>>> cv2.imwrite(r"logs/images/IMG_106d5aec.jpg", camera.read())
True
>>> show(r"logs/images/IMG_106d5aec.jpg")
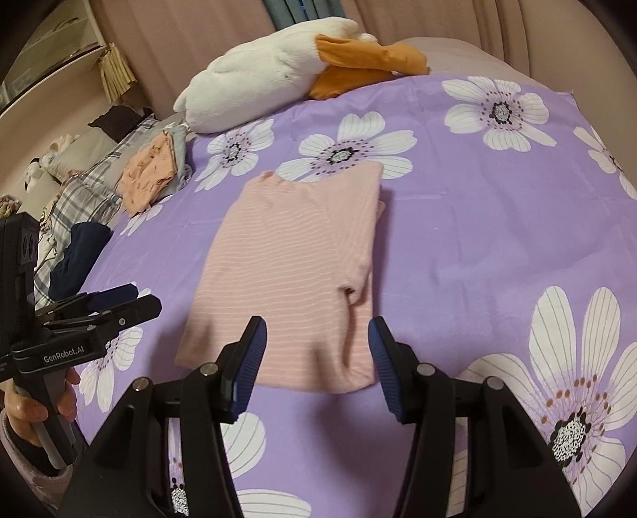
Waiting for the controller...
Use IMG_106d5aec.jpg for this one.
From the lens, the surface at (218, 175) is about 20.0 inches away.
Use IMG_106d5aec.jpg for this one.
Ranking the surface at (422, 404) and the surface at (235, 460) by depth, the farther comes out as the surface at (235, 460).
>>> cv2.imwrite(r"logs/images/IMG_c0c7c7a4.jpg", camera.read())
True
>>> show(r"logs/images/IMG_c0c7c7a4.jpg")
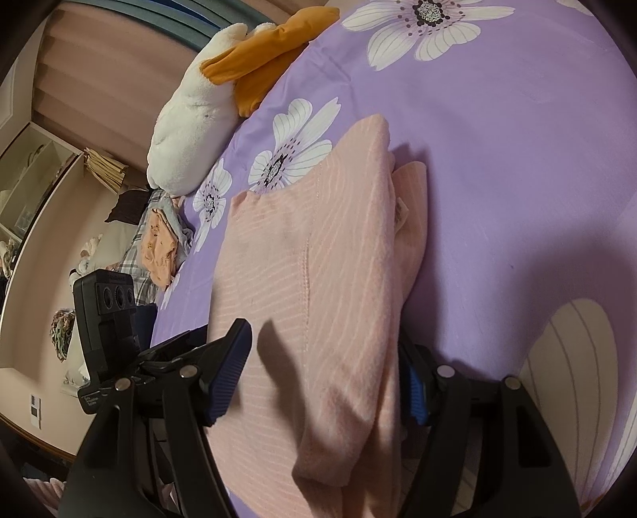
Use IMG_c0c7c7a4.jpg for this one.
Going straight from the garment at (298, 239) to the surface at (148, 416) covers 4.6 inches.
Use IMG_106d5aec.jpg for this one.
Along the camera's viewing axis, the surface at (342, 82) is 16.5 inches out.
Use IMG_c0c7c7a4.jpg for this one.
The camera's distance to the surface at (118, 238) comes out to 46.0 inches.
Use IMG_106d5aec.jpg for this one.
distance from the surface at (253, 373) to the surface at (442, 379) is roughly 2.9 inches
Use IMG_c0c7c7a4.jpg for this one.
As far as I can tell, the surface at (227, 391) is 3.1 inches from the camera.
